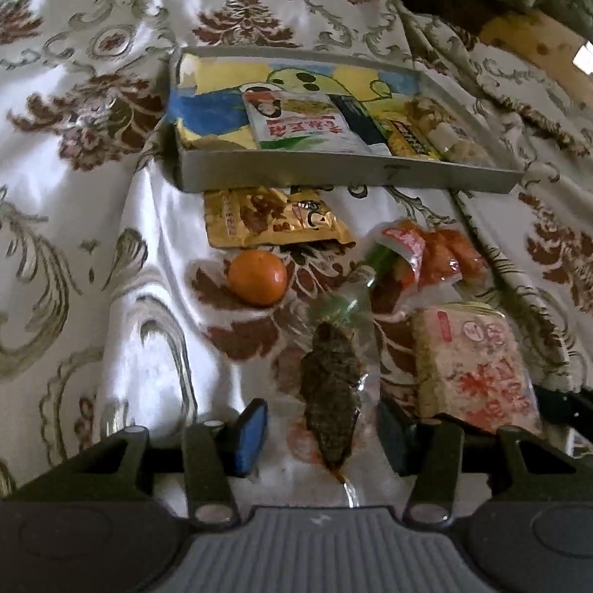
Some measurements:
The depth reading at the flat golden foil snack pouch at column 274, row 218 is 24.3 cm.
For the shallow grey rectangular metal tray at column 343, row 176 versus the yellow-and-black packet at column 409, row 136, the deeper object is the yellow-and-black packet.
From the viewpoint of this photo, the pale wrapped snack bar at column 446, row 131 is 34.9 cm away.
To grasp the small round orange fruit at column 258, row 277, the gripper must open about 3.7 cm.
